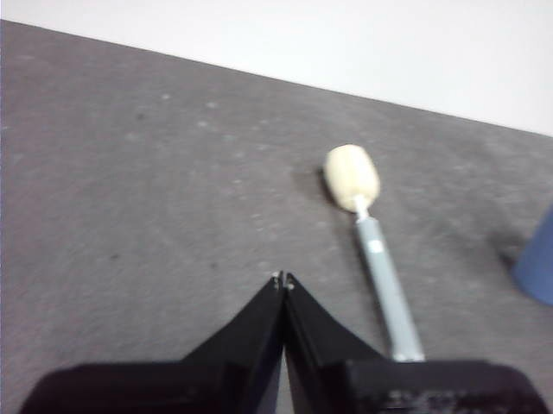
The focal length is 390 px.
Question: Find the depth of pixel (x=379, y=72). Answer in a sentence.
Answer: Pixel (x=379, y=72) has a depth from the camera of 77.7 cm.

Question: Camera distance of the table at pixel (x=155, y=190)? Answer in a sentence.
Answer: Measured from the camera, the table at pixel (x=155, y=190) is 36.7 cm away.

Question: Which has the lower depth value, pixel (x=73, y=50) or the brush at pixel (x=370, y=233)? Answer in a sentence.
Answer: Between the brush at pixel (x=370, y=233) and pixel (x=73, y=50), the nearer to the camera turns out to be the brush at pixel (x=370, y=233).

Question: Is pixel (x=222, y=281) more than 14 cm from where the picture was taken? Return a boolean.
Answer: True

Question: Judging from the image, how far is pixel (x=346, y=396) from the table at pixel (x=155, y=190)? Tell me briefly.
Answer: Straight-line distance, pixel (x=346, y=396) to the table at pixel (x=155, y=190): 34.1 cm.

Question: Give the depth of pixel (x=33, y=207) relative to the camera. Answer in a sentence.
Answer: From the viewpoint of this photo, pixel (x=33, y=207) is 30.7 cm away.

